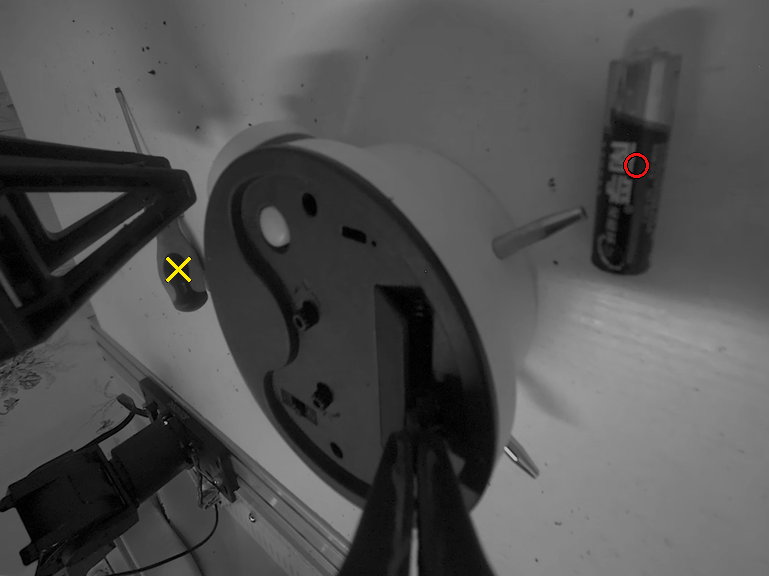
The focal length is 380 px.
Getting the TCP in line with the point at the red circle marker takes 5.2 cm right and 6.2 cm up.
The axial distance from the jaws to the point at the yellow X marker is 16.2 cm.
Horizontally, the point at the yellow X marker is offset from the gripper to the left.
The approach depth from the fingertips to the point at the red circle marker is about 2.3 cm.
